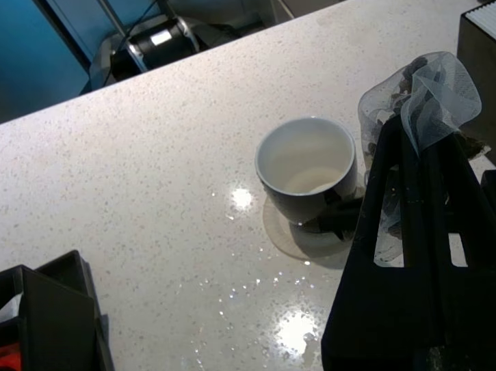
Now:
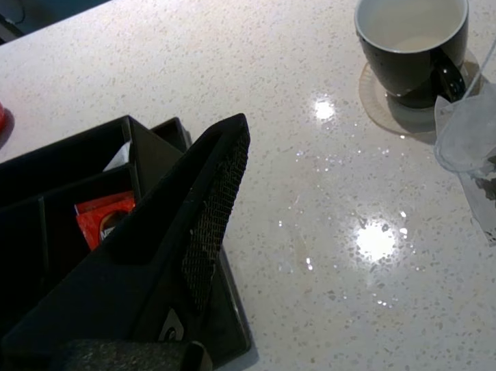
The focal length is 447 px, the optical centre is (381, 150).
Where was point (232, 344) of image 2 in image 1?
out of view
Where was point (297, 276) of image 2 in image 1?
out of view
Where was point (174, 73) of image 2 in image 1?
[75, 200]
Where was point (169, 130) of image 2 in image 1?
[66, 264]
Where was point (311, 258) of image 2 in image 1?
out of view
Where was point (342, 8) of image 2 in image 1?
[249, 134]
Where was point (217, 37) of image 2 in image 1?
[123, 161]
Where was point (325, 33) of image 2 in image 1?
[232, 158]
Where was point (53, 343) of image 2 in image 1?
on the gripper
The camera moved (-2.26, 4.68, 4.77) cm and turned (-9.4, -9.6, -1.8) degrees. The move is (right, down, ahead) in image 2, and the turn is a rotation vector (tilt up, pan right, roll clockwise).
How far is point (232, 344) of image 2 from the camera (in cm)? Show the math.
Same point in image 1: out of view, so can't triangulate
Depth by eye ~ 33.8 cm
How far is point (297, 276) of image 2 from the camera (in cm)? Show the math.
Same point in image 1: out of view, so can't triangulate
Depth by eye ~ 36.4 cm
